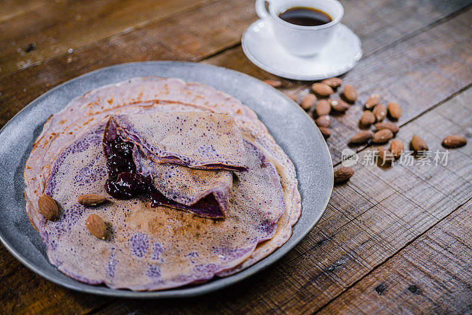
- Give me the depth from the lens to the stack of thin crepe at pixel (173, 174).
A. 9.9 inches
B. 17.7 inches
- B
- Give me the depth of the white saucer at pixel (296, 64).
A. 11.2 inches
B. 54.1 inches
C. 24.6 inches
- C
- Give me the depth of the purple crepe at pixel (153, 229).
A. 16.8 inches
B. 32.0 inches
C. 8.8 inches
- A
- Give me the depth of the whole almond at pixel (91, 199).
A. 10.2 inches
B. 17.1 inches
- B
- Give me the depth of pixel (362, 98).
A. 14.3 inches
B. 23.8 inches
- B
